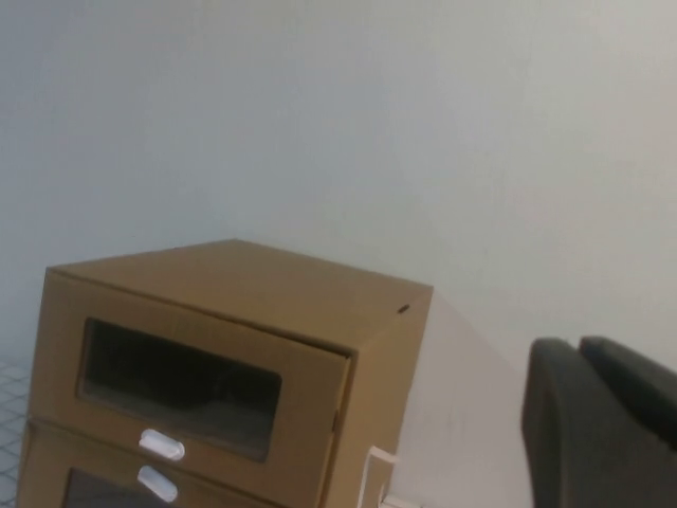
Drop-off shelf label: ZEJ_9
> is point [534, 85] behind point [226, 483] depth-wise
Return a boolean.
True
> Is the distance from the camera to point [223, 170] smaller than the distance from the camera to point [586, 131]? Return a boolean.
False
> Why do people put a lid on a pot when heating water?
A lid keeps heat in, so the water boils sooner.
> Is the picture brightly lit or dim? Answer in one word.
Dim
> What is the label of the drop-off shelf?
The drop-off shelf label is ZEJ_9.
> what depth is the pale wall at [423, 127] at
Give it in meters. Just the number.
0.748
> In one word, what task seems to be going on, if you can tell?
Unclear
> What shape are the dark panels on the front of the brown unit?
The dark panels are rectangular.
